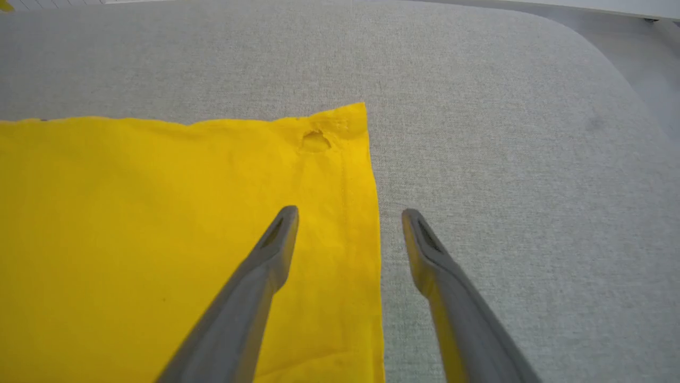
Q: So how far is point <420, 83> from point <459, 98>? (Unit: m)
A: 0.029 metres
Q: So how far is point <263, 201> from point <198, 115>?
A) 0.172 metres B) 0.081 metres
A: B
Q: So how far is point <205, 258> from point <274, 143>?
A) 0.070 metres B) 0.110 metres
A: A
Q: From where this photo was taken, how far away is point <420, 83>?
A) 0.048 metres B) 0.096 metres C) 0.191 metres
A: C
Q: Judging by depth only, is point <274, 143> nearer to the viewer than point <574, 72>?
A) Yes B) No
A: A
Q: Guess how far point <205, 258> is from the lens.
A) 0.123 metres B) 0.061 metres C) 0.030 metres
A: A
